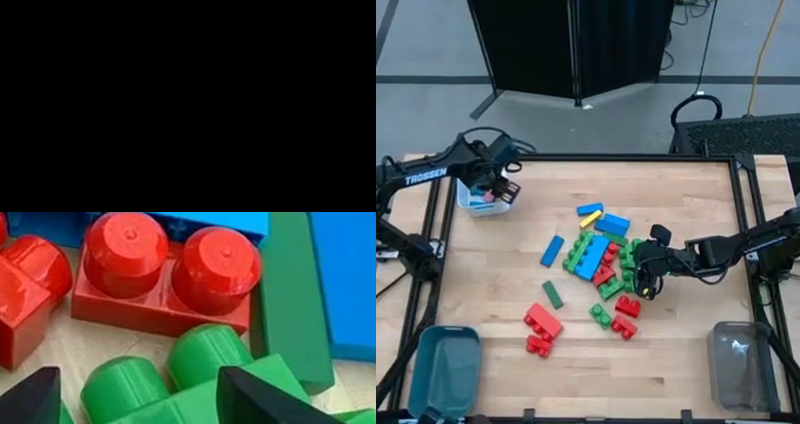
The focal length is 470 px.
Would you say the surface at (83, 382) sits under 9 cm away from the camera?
no

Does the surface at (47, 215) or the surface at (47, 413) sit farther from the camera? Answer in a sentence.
Measured from the camera, the farther of the surface at (47, 215) and the surface at (47, 413) is the surface at (47, 215).

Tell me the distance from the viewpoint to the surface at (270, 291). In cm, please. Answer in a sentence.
Judging by eye, the surface at (270, 291) is 18.5 cm from the camera.

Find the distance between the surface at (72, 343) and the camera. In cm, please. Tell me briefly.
The surface at (72, 343) sits 17.1 cm from the camera.

